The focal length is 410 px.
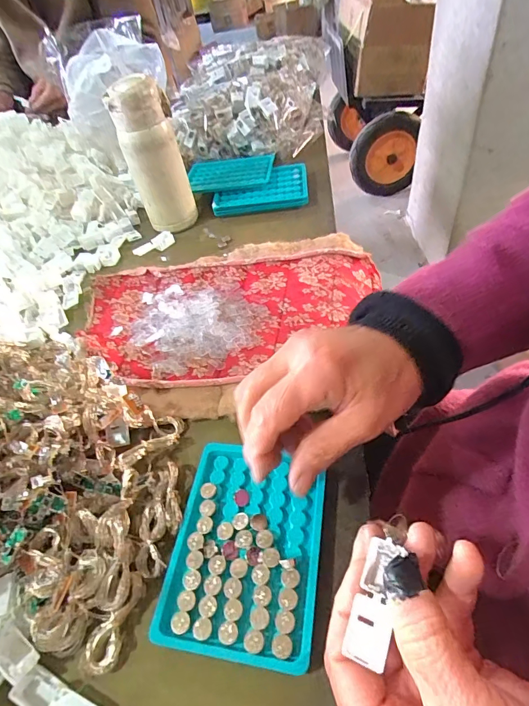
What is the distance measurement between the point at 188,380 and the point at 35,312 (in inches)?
9.46

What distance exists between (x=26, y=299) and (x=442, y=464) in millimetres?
487

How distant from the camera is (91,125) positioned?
1.989 feet

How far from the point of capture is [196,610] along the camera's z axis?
9.63 inches

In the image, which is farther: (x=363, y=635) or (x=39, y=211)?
(x=39, y=211)

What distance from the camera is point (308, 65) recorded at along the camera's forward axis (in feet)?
2.354

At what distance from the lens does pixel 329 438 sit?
0.807ft

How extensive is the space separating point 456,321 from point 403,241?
1497 mm

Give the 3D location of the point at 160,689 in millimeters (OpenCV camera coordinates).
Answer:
(-60, 193, 233)

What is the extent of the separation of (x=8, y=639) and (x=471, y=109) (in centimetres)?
138.7

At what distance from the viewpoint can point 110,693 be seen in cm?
23.5

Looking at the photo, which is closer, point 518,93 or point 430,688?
point 430,688

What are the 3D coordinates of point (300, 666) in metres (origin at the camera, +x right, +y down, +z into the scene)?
(0.020, 0.171, 0.221)

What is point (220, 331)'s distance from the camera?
15.91 inches

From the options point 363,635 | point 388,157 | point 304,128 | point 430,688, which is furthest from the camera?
point 388,157

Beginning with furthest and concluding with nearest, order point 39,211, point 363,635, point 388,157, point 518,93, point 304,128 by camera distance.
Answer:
1. point 388,157
2. point 518,93
3. point 304,128
4. point 39,211
5. point 363,635

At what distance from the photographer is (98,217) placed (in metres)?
0.587

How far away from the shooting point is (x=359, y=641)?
0.194m

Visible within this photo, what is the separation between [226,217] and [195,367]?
0.274 metres

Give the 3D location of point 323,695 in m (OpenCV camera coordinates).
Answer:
(0.032, 0.186, 0.221)

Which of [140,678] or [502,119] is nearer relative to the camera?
[140,678]

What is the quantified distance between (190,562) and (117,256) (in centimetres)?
40.7

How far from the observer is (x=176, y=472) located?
30.9cm
